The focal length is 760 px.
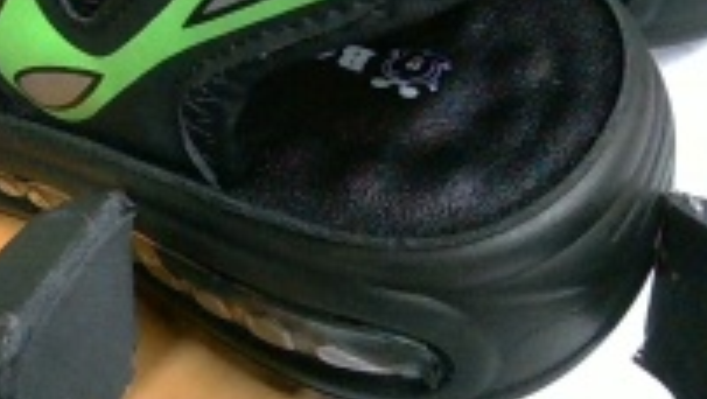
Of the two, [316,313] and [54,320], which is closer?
[54,320]

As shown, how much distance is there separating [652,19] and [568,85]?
0.059 m

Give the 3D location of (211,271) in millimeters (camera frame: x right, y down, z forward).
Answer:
(-17, 8, 90)

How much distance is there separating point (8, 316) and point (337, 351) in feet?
0.134

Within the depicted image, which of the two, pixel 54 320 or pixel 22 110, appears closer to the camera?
pixel 54 320

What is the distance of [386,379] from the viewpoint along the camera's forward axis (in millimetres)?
90

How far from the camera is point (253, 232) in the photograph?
84 mm

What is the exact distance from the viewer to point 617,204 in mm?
84

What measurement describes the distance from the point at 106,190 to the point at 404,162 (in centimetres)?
3.7

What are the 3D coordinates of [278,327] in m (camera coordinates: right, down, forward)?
(-0.010, 0.017, 0.099)

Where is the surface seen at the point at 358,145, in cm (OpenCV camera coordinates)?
(0.1, -0.6, 8.6)

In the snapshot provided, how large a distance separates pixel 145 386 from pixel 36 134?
0.138 ft

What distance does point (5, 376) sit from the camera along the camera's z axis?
61mm

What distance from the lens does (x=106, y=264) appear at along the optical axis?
0.080 meters

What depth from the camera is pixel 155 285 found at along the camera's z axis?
0.100 m

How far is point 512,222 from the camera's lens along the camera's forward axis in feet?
0.256

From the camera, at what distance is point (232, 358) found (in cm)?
11.7

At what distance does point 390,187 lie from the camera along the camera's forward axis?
0.082 metres

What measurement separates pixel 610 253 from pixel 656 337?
0.014m
